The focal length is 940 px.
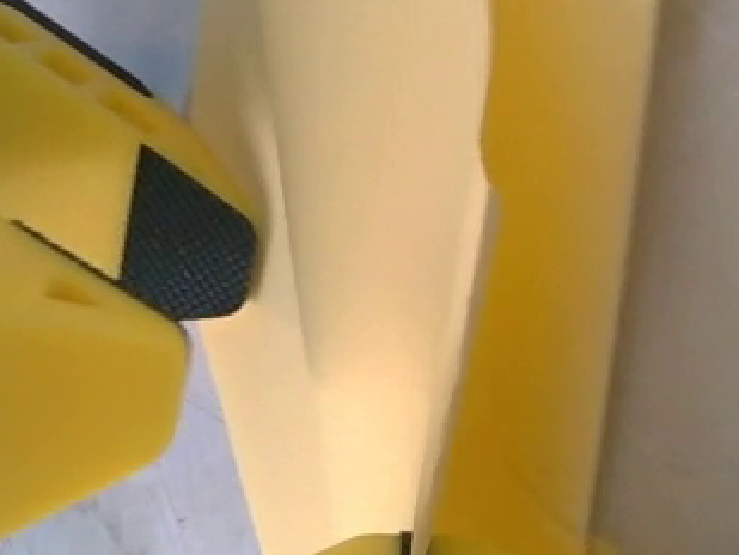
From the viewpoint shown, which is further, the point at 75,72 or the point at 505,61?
the point at 75,72

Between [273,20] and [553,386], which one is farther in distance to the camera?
[273,20]

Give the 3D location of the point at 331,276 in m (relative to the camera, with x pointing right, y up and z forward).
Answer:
(-0.005, 0.000, 0.120)

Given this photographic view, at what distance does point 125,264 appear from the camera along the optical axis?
14.0 centimetres

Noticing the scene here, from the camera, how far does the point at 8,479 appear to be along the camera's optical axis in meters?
0.090

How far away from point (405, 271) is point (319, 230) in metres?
0.018

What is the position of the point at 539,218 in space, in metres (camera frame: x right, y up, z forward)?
(0.017, 0.006, 0.092)

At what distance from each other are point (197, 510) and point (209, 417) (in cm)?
1.8

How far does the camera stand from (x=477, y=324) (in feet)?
0.325

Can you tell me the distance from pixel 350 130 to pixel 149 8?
68mm

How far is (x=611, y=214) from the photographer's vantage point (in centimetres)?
8.6

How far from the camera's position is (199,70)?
15.1 centimetres

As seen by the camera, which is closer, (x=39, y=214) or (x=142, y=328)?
(x=142, y=328)

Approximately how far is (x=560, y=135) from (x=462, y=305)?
0.021m

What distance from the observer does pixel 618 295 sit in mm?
87

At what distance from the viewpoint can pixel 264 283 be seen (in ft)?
0.459

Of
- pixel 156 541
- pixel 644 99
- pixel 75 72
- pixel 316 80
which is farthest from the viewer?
pixel 156 541

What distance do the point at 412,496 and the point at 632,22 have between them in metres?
0.060

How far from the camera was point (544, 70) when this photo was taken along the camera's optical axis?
89 millimetres

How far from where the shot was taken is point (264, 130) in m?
0.136

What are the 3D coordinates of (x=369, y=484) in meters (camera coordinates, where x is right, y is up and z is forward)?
(0.000, -0.026, 0.120)

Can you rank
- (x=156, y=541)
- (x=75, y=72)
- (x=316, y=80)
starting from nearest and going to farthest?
(x=316, y=80) → (x=75, y=72) → (x=156, y=541)
